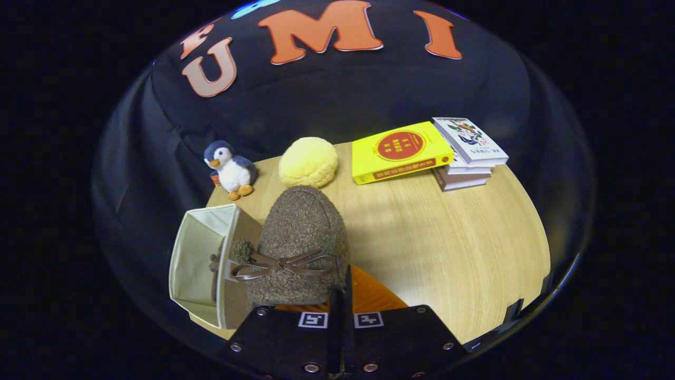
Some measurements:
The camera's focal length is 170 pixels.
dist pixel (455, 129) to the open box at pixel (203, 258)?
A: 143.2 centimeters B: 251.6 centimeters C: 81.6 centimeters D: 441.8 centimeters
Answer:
C
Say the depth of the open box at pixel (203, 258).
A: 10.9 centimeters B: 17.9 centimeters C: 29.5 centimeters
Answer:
C
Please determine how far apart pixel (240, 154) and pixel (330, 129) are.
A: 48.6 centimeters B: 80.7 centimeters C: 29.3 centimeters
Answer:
A
